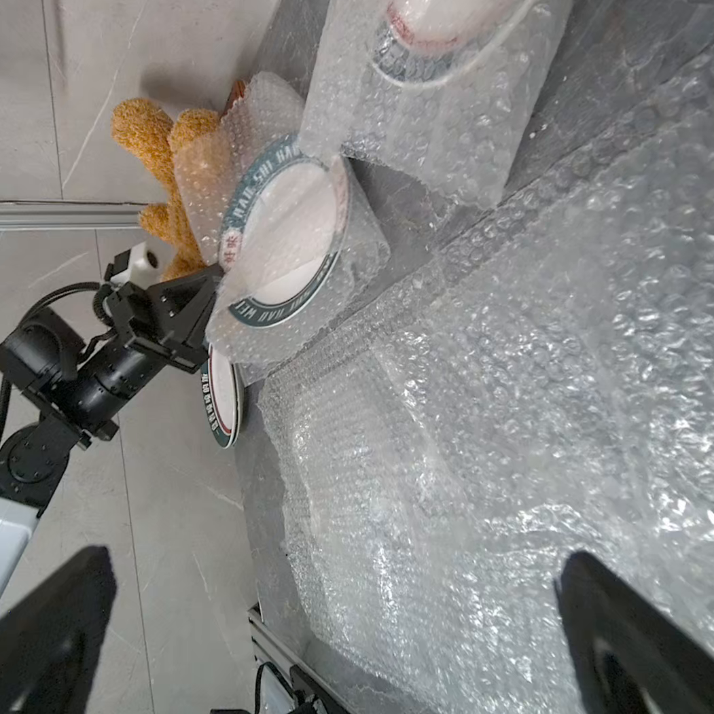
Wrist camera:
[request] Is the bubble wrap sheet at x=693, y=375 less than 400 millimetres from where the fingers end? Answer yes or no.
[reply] yes
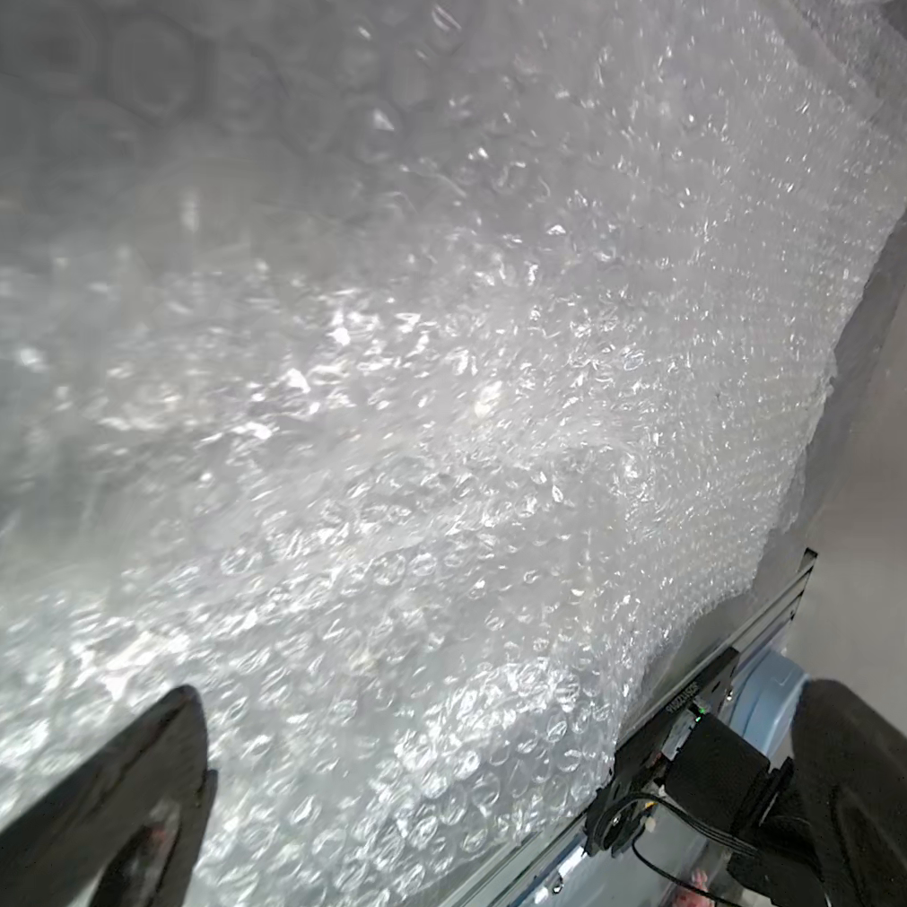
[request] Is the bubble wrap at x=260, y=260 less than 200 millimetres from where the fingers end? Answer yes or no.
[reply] yes
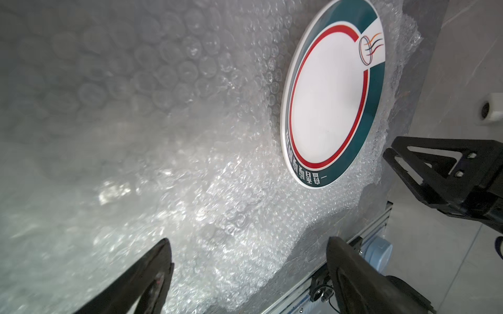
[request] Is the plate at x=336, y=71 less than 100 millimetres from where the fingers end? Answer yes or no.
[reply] no
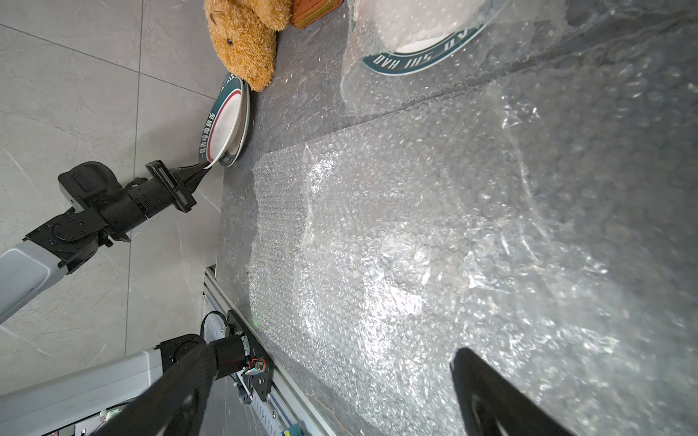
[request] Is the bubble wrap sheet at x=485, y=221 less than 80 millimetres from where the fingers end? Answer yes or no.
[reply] no
